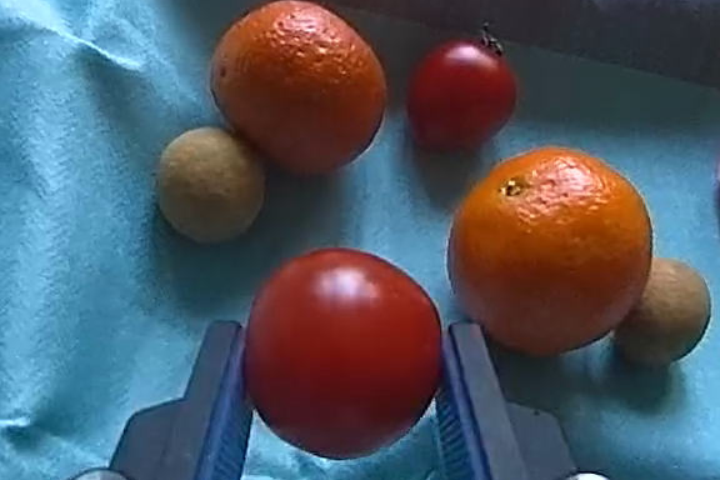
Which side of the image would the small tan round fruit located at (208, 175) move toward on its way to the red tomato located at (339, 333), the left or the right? right
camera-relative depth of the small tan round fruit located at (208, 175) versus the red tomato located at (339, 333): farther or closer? farther
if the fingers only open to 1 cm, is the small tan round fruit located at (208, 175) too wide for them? Yes
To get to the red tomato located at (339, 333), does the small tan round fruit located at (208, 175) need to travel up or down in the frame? down
